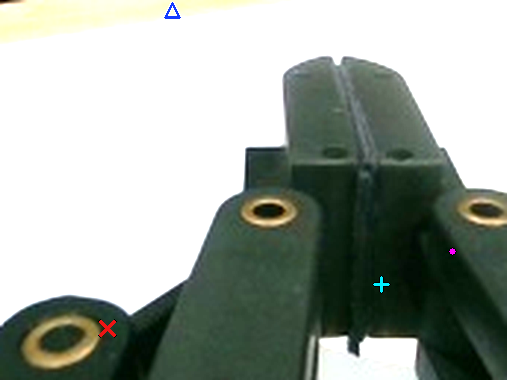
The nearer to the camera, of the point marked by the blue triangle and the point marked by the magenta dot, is the point marked by the magenta dot.
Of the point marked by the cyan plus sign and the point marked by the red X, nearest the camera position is the point marked by the red X.
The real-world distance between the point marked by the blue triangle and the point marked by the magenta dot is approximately 40.7 centimeters.
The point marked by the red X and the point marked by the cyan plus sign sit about 4.0 centimeters from each other.
